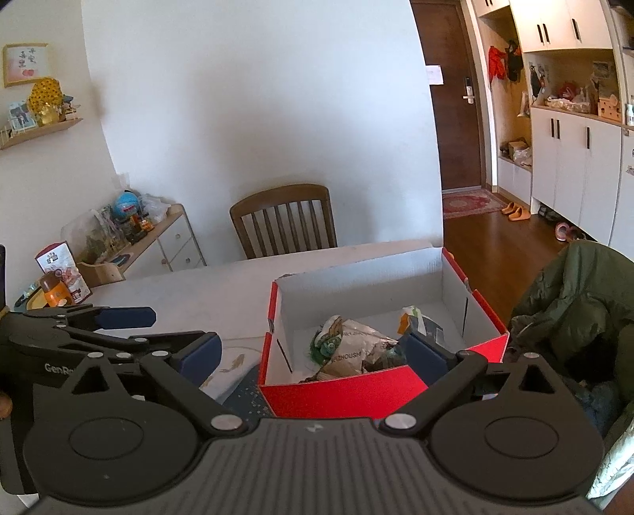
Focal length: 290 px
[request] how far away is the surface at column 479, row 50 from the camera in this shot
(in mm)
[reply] 1934 mm
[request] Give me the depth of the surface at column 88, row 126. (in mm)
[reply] 1065 mm
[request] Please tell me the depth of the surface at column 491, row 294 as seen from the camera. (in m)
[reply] 1.496 m
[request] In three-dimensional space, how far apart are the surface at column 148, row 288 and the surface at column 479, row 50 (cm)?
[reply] 315.5 cm
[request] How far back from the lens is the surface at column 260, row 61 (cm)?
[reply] 105.8 cm
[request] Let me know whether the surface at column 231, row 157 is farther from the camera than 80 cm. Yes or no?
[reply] yes
